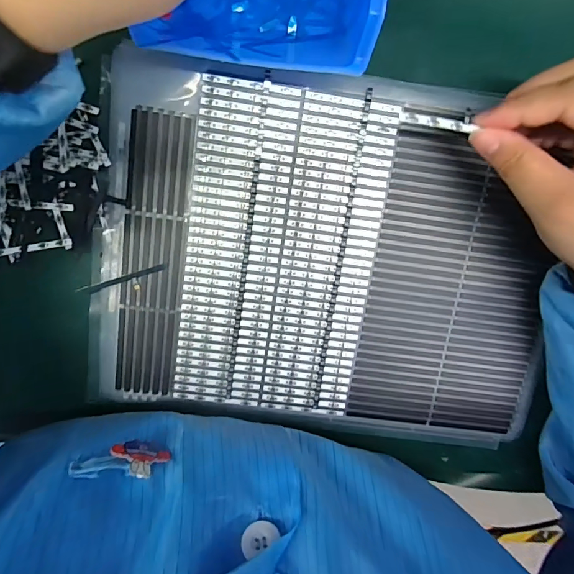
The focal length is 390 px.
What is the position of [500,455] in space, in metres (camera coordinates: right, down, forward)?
(0.169, 0.134, 0.309)

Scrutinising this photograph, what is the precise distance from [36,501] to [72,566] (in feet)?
0.11

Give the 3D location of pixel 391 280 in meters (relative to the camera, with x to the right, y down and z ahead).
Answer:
(0.071, -0.004, 0.265)

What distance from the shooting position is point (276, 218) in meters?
0.25

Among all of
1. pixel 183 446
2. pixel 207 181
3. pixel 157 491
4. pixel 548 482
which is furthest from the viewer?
pixel 548 482

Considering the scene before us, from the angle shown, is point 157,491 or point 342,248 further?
point 342,248

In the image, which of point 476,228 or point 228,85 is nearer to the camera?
point 228,85

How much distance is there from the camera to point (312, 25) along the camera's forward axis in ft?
0.77

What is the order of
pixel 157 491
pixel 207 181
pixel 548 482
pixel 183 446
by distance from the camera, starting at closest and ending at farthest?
pixel 157 491 → pixel 183 446 → pixel 207 181 → pixel 548 482

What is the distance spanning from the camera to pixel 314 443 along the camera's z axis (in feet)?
0.86

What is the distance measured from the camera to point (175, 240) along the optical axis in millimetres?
254

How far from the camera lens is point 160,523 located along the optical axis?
18.7cm

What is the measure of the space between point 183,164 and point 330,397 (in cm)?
18.7

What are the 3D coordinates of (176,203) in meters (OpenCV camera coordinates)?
(-0.071, -0.053, 0.249)

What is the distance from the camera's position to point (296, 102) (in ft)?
0.78

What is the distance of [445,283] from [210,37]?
21.0 cm

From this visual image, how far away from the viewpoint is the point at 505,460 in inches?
12.10

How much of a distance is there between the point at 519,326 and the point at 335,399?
0.14 meters

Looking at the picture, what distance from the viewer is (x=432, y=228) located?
261 mm

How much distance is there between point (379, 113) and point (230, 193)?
0.345ft

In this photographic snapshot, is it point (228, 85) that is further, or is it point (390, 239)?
point (390, 239)

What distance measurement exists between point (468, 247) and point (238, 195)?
0.16 metres

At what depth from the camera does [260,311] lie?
0.27 meters
